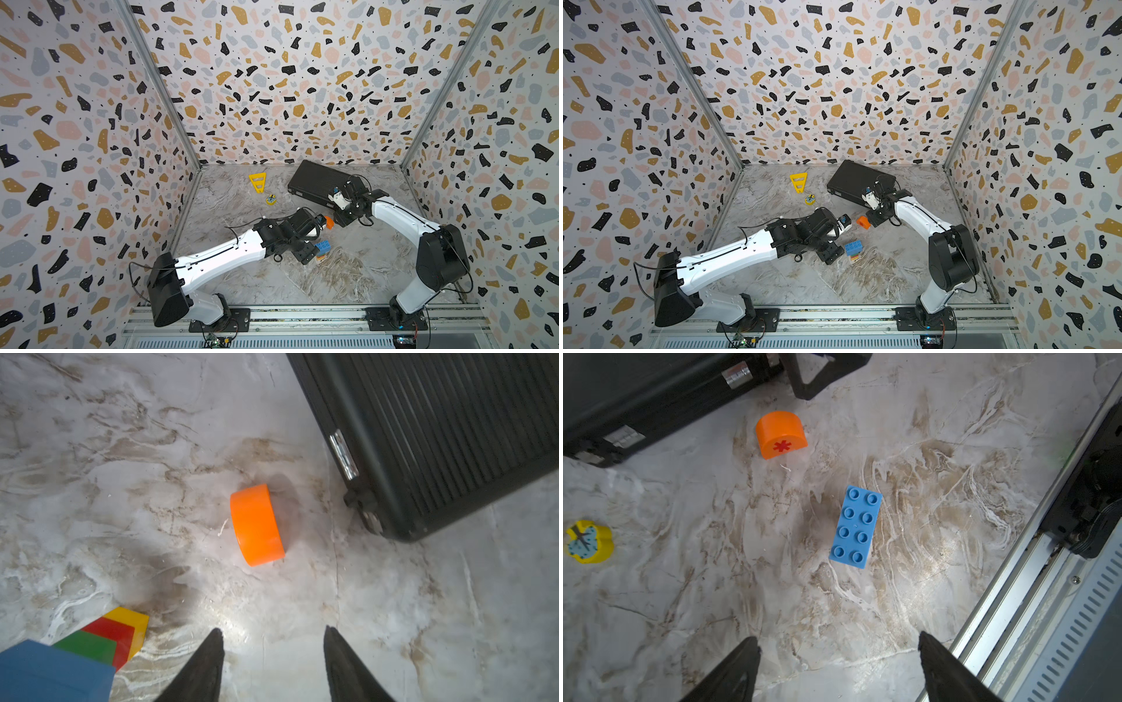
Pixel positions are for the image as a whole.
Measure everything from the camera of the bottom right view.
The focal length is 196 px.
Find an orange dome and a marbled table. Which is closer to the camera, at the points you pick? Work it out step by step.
Orange dome: at (781, 434), depth ~ 24.1 cm
Marbled table: at (683, 595), depth ~ 26.5 cm
Comparison: 24.1 < 26.5
Closer to the camera: orange dome
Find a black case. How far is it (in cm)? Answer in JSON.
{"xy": [638, 392], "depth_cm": 22.3}
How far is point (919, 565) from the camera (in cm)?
25.9
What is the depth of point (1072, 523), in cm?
24.9
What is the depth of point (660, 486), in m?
0.279
